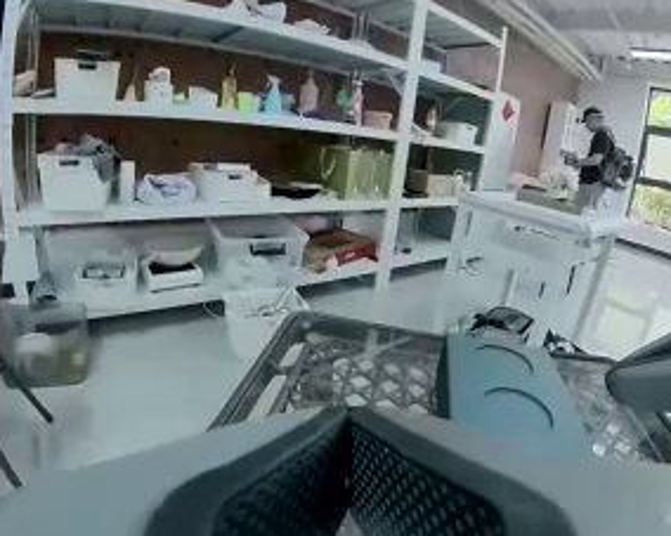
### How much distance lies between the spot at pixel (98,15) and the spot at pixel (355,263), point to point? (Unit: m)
1.90 m

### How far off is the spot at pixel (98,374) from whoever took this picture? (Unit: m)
1.26 m

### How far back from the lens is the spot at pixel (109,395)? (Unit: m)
1.18 m

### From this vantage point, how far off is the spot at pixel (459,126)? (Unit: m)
2.39 m

